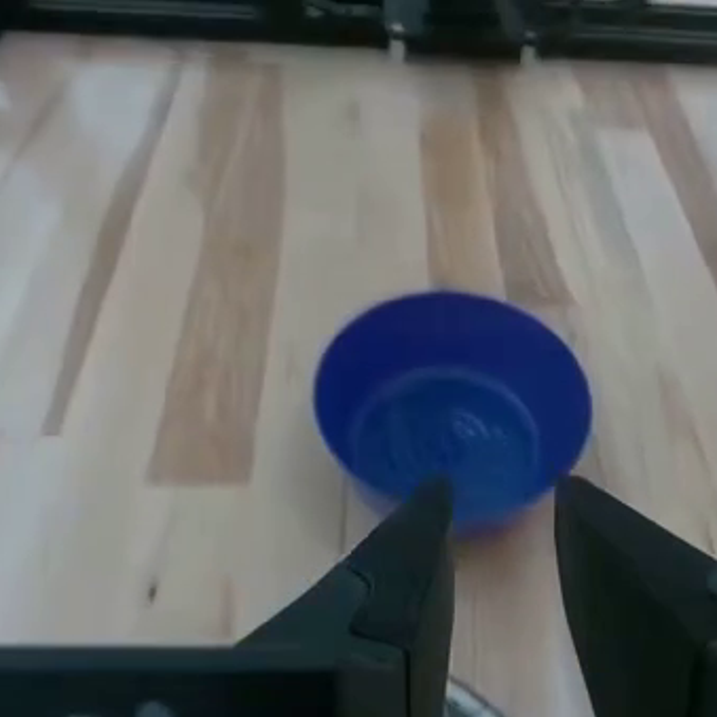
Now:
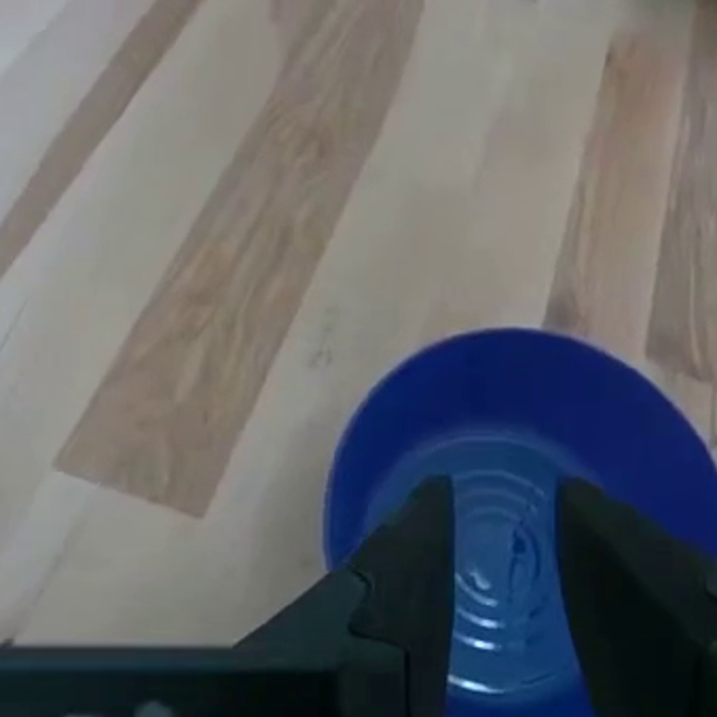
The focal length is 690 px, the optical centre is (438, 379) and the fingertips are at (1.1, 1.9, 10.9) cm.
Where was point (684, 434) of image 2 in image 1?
[550, 339]
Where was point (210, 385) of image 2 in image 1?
[226, 409]
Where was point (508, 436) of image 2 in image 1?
[433, 372]
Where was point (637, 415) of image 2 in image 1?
[515, 335]
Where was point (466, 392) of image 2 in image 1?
[391, 348]
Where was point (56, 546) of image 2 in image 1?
[162, 527]
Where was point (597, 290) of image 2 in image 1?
[460, 272]
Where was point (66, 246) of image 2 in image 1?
[106, 361]
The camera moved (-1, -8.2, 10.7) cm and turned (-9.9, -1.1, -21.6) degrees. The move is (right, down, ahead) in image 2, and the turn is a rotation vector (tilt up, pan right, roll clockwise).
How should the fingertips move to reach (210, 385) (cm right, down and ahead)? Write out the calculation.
In image 1: (226, 409)
Lens distortion: small
Without the rotation = (226, 409) rotated by (9.9, 1.1, 21.6) degrees = (263, 213)
Parallax in y = 213 - 385 = -172 px
Pixels from centre = 213 - 379 = -166 px
Depth = (focal length · move down - pixels from centre · move ahead) / parallax = (690 · (-8.2) - (-166) · 10.7) / (-172) = (-5658 - (-1776.2)) / (-172) = -3881.8 / (-172) = 22.6 cm
Right of the camera = (x - centre x) · depth / focal length = (210 - 438) · 22.6 / 690 = -7.5 cm
Down from the camera = (y - centre y) · depth / focal length = (385 - 379) · 22.6 / 690 = 0.2 cm
From the fingertips = (right, down, depth) - fingertips = (-7.5, 0.2, 22.6) - (1.1, 1.9, 10.9) = (-8.6, -1.7, 11.7) cm
If I closed now, would that point be between the fingertips? no
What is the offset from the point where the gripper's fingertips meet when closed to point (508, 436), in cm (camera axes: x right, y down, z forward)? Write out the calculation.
In image 1: (433, 372)
Lens distortion: small
Without the rotation = (433, 372) rotated by (9.9, 1.1, 21.6) degrees = (471, 255)
Parallax in y = 255 - 436 = -181 px
Pixels from centre = 255 - 379 = -124 px
Depth = (focal length · move down - pixels from centre · move ahead) / parallax = (690 · (-8.2) - (-124) · 10.7) / (-181) = (-5658 - (-1326.8)) / (-181) = -4331.2 / (-181) = 23.9 cm
Right of the camera = (x - centre x) · depth / focal length = (508 - 438) · 23.9 / 690 = 2.4 cm
Down from the camera = (y - centre y) · depth / focal length = (436 - 379) · 23.9 / 690 = 2.0 cm
From the fingertips = (right, down, depth) - fingertips = (2.4, 2.0, 23.9) - (1.1, 1.9, 10.9) = (1.3, 0.1, 13.0) cm
If I closed now, would that point be between the fingertips? no
